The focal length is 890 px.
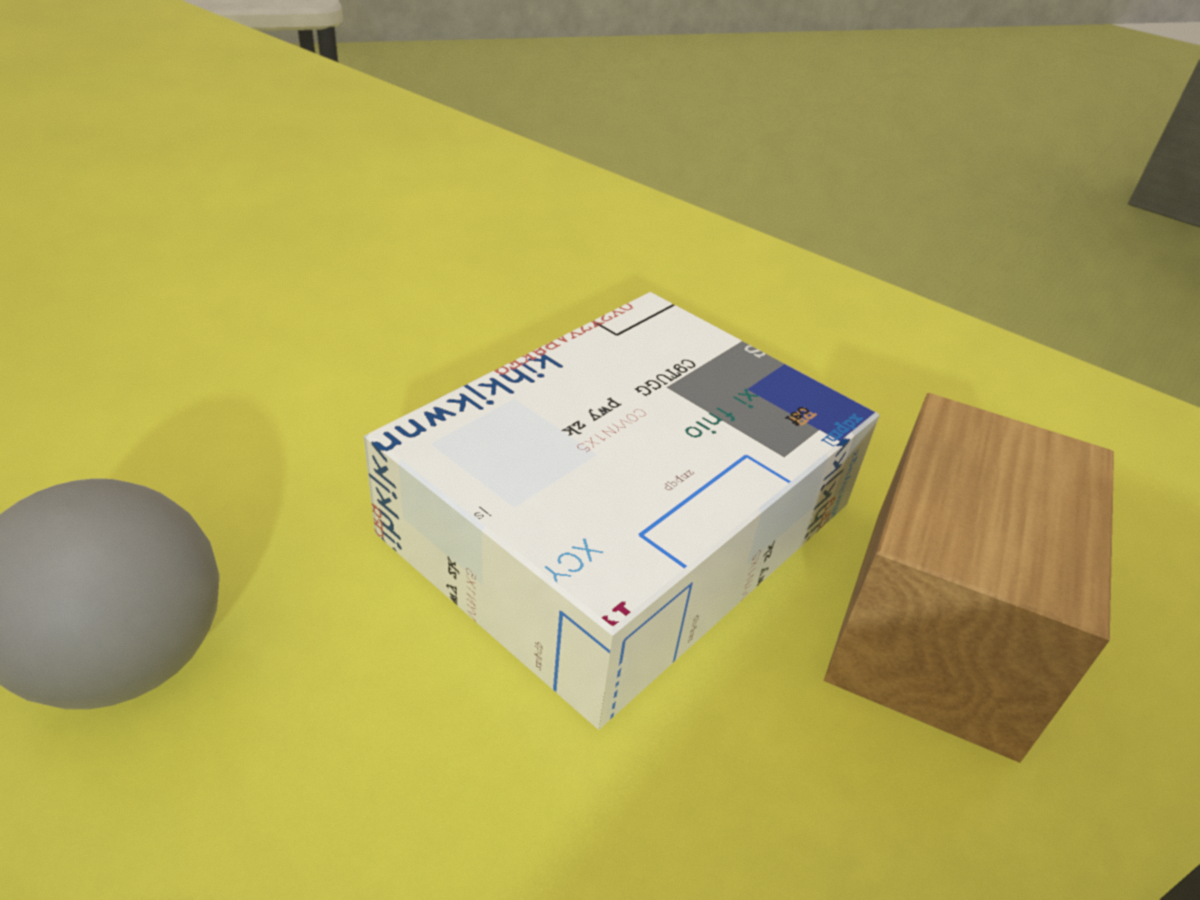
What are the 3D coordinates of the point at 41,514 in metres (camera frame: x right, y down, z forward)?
(-0.090, 0.010, 0.143)

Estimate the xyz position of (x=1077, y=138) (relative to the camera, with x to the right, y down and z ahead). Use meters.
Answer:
(1.378, -0.899, 2.559)

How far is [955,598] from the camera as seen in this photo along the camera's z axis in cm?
15.2

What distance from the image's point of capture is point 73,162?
328 millimetres

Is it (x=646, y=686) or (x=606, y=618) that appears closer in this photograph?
(x=606, y=618)

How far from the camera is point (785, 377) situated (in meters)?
0.21

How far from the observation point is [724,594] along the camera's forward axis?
181 millimetres

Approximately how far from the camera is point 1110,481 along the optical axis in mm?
174

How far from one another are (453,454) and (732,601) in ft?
0.22

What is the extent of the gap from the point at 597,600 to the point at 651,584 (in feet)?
0.03

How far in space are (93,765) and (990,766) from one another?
0.530 ft

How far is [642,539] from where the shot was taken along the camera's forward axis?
0.16 meters

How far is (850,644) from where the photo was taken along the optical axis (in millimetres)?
169

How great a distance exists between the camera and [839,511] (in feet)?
0.71

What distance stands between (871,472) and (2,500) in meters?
0.21

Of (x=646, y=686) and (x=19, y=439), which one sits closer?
(x=646, y=686)

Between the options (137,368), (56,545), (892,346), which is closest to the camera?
(56,545)
